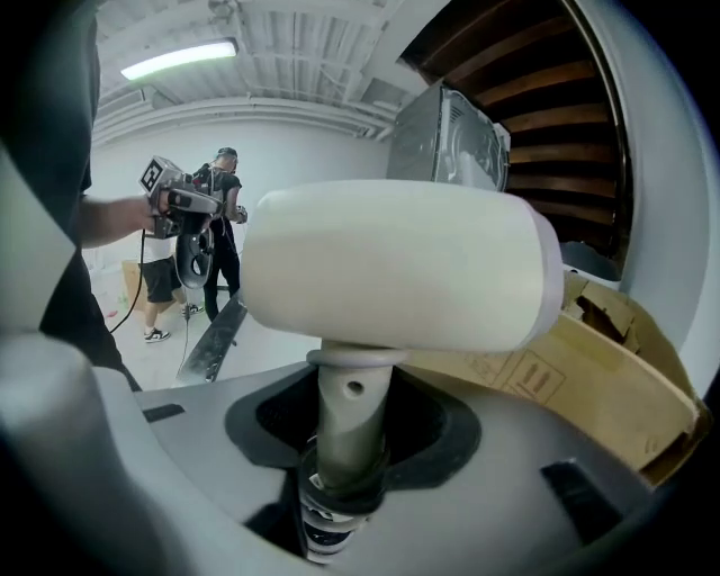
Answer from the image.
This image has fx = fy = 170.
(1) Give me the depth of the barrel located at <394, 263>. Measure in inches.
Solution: 2 in
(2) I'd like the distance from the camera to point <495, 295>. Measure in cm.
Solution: 5 cm
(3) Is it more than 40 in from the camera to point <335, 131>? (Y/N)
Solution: Y
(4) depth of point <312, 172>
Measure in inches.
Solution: 80 in
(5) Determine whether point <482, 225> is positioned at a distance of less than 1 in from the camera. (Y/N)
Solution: N
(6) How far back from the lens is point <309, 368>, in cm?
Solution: 8 cm
